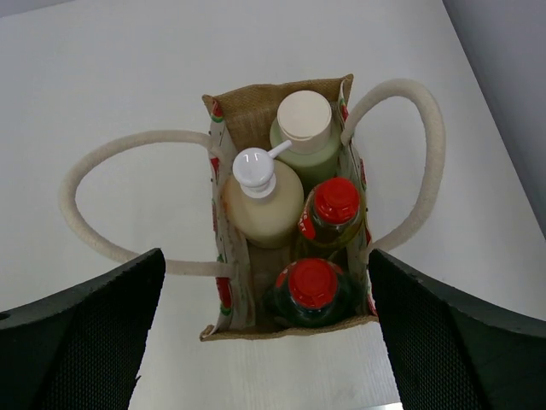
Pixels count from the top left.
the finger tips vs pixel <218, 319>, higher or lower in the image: Higher.
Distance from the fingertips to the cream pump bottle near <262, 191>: 118 mm.
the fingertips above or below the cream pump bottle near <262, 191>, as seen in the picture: Below.
